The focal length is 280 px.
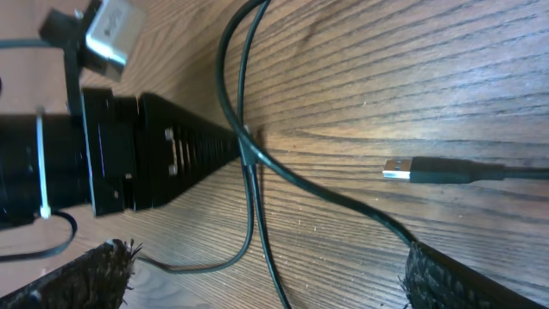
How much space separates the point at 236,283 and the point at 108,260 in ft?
0.603

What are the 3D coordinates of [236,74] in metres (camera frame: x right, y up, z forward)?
(-0.031, 0.066, 0.231)

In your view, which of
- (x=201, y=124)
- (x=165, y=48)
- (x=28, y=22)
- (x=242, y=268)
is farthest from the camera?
(x=28, y=22)

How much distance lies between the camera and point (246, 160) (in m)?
0.208

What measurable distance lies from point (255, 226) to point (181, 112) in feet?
0.353

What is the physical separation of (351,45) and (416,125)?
6.1 centimetres

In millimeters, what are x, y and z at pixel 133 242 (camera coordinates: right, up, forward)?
(-190, -119, 374)

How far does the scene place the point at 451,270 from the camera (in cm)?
7.4

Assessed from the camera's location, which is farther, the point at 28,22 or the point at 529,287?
the point at 28,22

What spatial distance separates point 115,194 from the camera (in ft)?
0.459

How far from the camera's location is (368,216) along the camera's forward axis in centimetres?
16.6

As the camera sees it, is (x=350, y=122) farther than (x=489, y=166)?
Yes

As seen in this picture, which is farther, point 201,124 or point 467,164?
point 201,124

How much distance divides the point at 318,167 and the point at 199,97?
14.1cm

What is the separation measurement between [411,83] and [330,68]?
0.050 m

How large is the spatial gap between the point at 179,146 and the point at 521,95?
0.177 metres

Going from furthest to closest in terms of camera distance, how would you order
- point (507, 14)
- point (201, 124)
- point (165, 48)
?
1. point (165, 48)
2. point (201, 124)
3. point (507, 14)

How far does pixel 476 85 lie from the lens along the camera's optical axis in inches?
5.13

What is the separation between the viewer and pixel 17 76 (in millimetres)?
667

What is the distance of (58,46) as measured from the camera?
0.522ft

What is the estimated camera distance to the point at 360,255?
0.171 metres

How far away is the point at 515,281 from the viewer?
0.125 metres

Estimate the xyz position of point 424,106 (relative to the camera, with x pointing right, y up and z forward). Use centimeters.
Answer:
(7.8, 2.5, 14.5)
